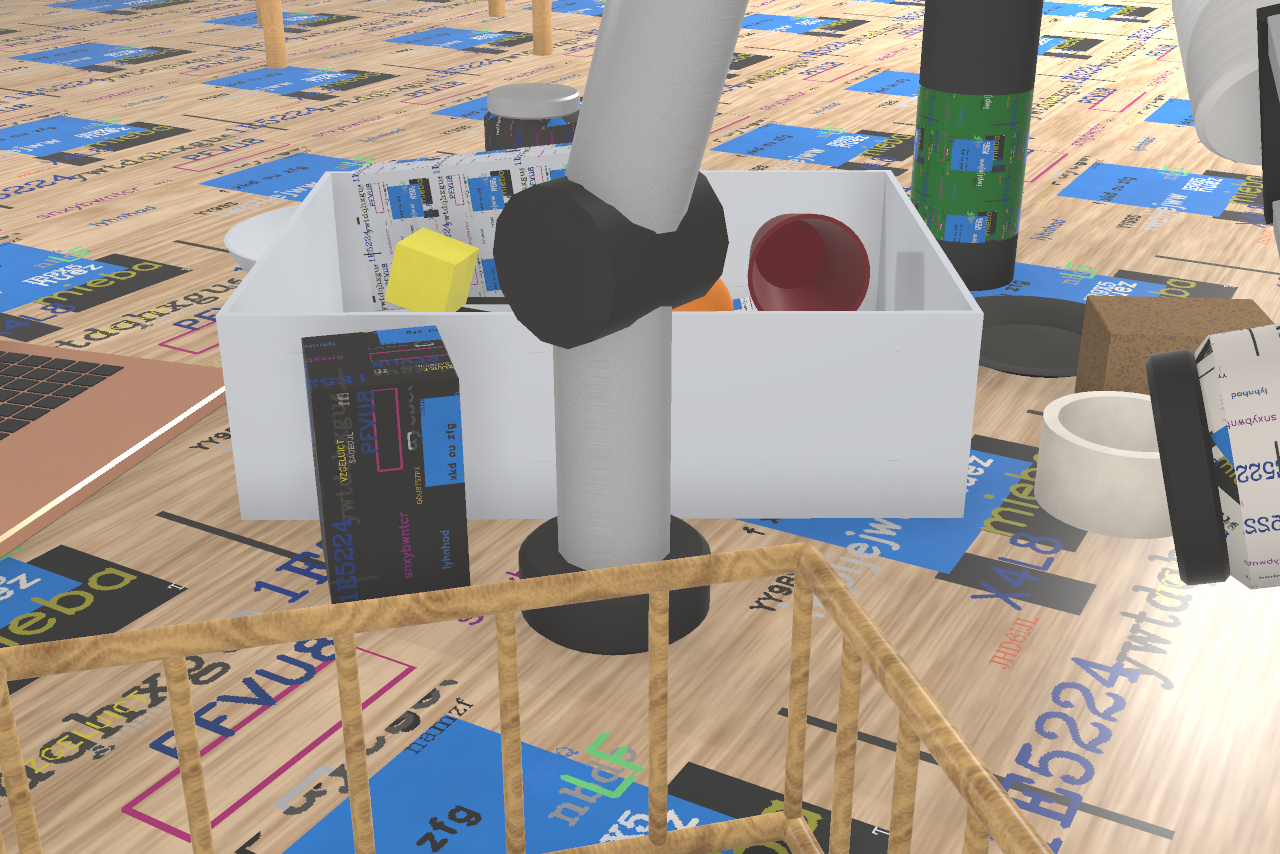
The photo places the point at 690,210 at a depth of 637 mm.
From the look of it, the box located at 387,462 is 693 mm from the camera.
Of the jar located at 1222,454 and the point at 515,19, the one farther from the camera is the point at 515,19.
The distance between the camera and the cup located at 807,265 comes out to 994 mm.
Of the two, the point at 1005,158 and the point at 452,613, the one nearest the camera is the point at 452,613.
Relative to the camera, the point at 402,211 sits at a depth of 957 mm.
